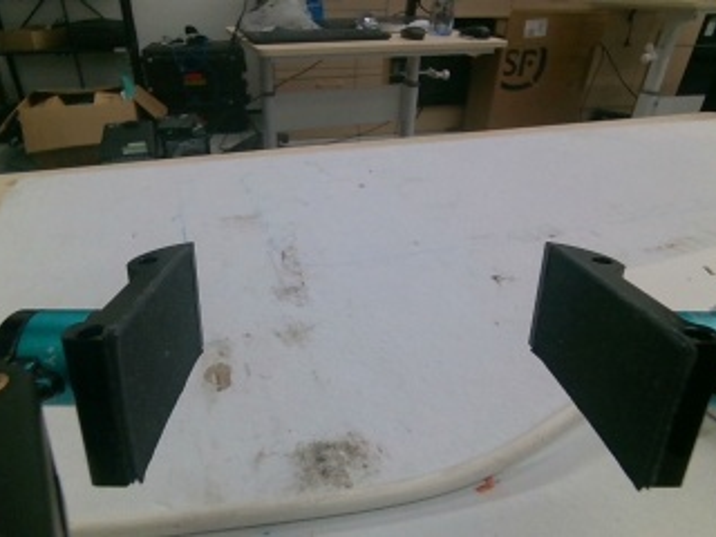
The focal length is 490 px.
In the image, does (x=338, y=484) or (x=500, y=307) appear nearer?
(x=338, y=484)

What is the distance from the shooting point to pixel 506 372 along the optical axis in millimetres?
223

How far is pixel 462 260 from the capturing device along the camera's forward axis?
306mm

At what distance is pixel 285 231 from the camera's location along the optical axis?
330 mm

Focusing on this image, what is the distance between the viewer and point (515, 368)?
226 mm

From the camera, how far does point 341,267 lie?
0.293 m

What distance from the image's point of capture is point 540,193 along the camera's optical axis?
15.88 inches

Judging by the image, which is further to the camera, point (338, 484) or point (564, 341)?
point (338, 484)

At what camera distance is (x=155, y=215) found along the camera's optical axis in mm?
343

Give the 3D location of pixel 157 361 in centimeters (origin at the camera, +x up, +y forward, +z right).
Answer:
(-1.6, 8.0, -3.4)

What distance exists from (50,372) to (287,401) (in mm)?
138

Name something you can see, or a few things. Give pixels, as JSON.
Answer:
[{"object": "cord", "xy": [388, 484]}]

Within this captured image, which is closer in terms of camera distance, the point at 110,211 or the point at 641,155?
the point at 110,211

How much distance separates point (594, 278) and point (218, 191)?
1.114ft

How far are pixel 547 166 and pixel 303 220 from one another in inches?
9.77

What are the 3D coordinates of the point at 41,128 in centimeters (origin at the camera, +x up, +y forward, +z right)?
(61.4, 202.4, -138.8)

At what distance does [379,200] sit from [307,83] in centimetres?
212.1

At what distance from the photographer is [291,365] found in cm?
22.0
